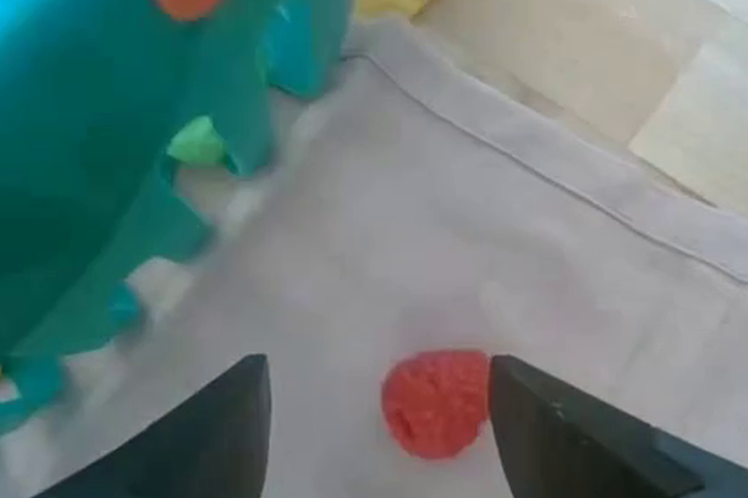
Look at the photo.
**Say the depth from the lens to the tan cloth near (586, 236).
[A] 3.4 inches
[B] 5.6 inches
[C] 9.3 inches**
[B]

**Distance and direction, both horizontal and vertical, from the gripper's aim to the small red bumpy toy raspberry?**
Right 0.5 inches; down 0.7 inches.

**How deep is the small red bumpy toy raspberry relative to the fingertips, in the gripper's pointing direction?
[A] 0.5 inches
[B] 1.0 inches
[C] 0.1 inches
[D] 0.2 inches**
[B]

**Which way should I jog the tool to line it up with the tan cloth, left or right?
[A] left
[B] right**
[B]

